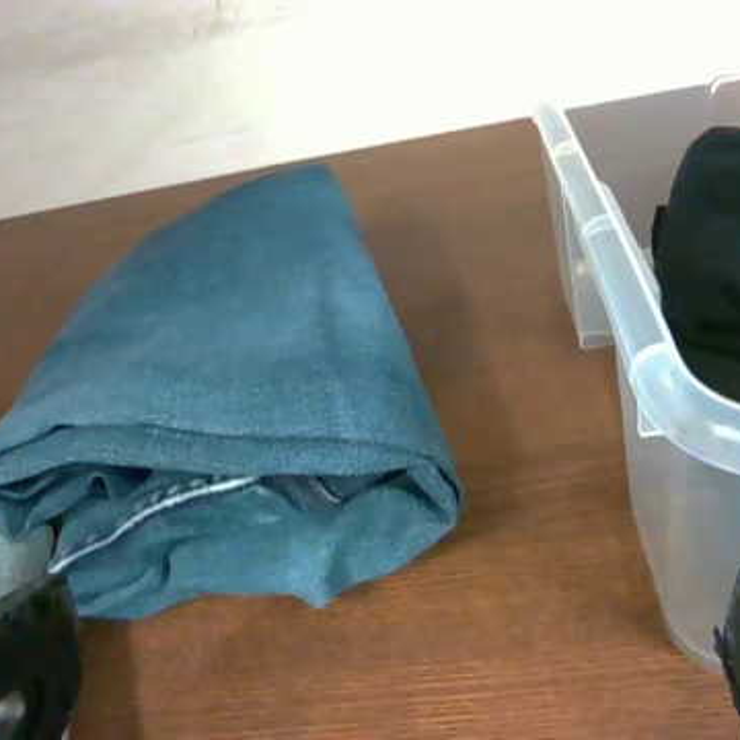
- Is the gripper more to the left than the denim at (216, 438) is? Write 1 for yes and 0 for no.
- 0
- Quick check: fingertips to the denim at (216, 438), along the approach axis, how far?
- Roughly 14.1 cm ahead of the tips.
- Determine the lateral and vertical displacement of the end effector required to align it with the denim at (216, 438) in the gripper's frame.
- Move 7.2 cm to the left and 5.9 cm down.
